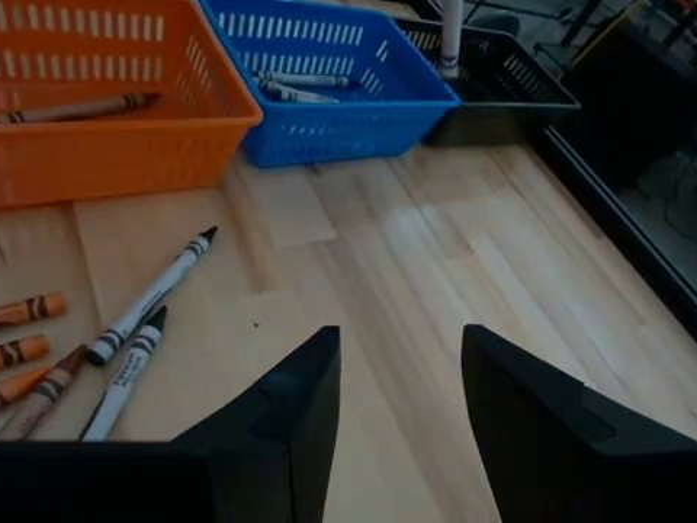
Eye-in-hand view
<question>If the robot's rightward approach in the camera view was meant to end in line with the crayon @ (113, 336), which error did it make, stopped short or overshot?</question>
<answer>Overshot.</answer>
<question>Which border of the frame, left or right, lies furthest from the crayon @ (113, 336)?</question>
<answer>Right.</answer>
